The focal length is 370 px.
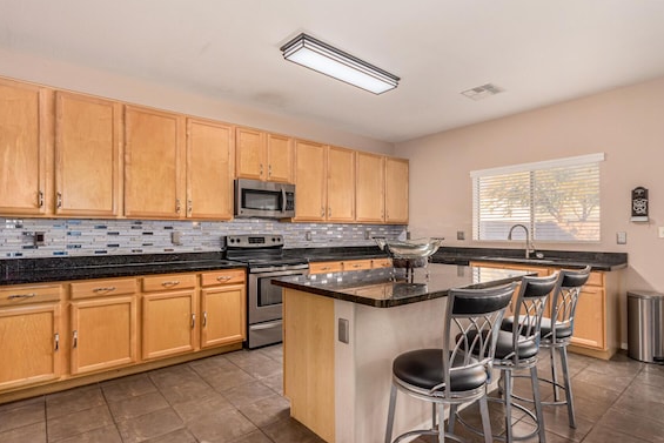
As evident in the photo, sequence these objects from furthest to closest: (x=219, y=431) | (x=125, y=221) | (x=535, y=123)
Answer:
(x=535, y=123)
(x=125, y=221)
(x=219, y=431)

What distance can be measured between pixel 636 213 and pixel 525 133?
4.95ft

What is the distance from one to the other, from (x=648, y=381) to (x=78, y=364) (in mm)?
4646

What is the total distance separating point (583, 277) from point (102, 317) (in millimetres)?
3588

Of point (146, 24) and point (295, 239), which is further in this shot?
point (295, 239)

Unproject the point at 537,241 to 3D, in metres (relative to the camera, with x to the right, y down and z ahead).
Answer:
(2.54, 0.25, 4.49)

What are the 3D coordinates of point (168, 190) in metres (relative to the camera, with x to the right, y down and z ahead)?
(-1.65, -0.31, 3.70)

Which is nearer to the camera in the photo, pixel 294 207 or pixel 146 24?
pixel 146 24

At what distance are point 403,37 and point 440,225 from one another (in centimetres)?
330

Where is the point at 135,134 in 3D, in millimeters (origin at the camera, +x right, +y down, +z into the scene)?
(-1873, -830, 3504)

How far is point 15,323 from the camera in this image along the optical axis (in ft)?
8.73

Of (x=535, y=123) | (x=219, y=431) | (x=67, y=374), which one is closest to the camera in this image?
(x=219, y=431)

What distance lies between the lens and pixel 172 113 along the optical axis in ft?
12.3

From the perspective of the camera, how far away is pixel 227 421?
2423 millimetres

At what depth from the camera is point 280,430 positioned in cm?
229

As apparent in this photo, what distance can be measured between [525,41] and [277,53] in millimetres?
2010

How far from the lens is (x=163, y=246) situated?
12.9ft

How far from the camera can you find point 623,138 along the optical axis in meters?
3.83

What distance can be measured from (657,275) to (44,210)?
18.6 feet

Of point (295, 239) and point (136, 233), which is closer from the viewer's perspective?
point (136, 233)

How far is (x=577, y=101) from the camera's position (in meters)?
4.13

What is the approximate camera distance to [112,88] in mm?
3557

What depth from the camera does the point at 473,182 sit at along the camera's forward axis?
5.13 m
